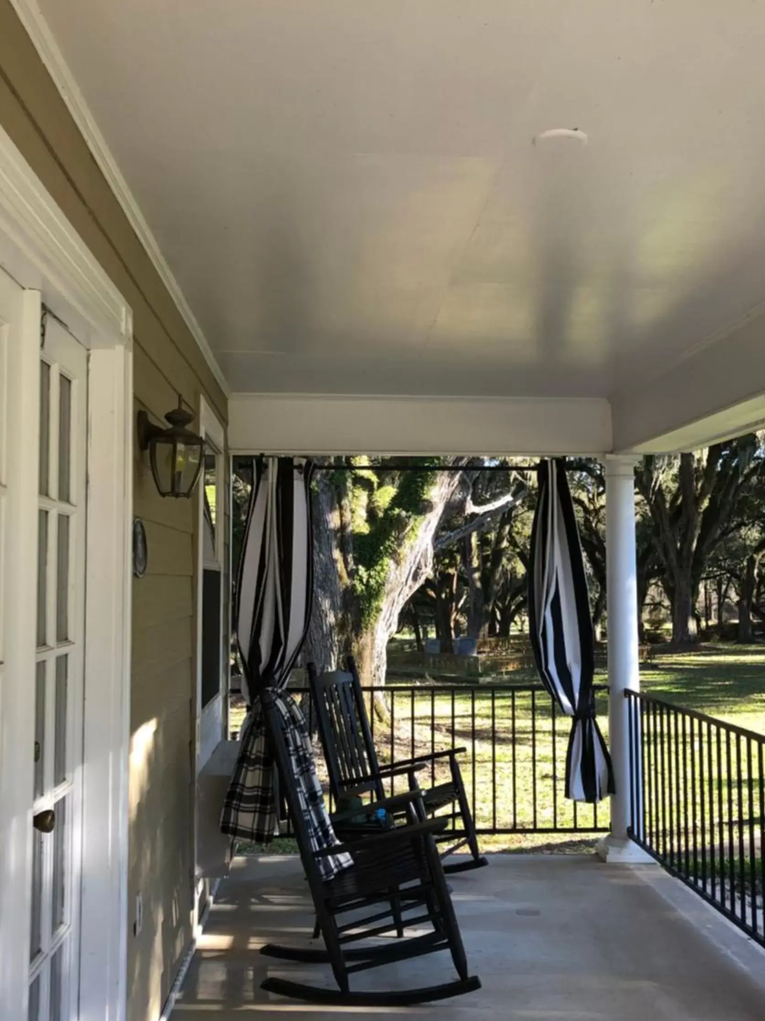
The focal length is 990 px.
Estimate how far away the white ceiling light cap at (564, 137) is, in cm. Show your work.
Opposite edges: (534, 137), (588, 139)
Actual span ≈ 10.8 cm
Apparent span = √((588 - 534)² + (139 - 137)²) = 54 px
Distance from the camera = focal length × actual span / apparent span = 990 × 10.8 / 54 = 198.0 cm
